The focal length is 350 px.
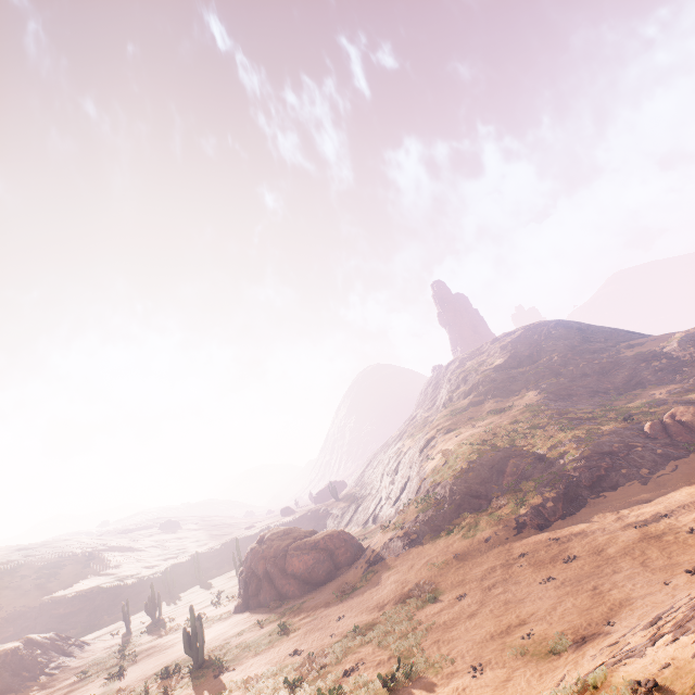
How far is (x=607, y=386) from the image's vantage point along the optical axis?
43781 millimetres

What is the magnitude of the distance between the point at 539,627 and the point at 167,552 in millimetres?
80311

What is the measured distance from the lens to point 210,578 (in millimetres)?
58906

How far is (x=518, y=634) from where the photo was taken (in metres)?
11.7

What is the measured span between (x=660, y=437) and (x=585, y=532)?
13.7 m

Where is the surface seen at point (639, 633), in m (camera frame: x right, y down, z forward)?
(7.01, 6.88, 8.36)

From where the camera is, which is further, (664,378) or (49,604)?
(49,604)

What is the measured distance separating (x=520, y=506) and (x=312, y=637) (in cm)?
1508

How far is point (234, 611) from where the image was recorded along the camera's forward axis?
28.5 meters

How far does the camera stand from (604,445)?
26484 millimetres

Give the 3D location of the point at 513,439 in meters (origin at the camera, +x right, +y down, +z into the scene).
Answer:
(15.56, 8.62, 32.66)

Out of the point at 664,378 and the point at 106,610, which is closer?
the point at 664,378

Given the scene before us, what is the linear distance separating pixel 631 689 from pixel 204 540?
3511 inches

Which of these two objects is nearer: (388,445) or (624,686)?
(624,686)

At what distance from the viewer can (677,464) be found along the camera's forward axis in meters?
23.0

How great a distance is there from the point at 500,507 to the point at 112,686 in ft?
88.0

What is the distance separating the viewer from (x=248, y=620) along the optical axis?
24.9 m

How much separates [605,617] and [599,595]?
1.71 m

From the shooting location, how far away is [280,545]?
2948 centimetres

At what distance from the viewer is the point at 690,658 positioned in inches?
185

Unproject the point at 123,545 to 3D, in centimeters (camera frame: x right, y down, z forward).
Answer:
(-4731, 4181, 7331)

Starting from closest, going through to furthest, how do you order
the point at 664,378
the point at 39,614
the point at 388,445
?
1. the point at 664,378
2. the point at 39,614
3. the point at 388,445

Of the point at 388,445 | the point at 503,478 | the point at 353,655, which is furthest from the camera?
the point at 388,445
